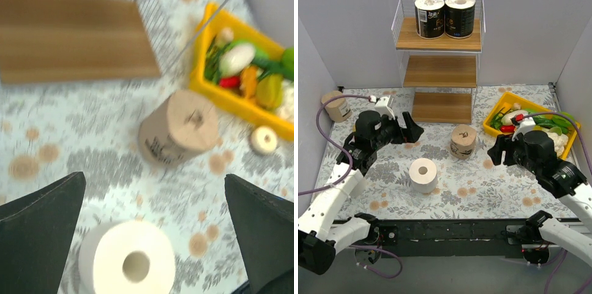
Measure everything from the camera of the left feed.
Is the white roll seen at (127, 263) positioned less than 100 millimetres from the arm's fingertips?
no
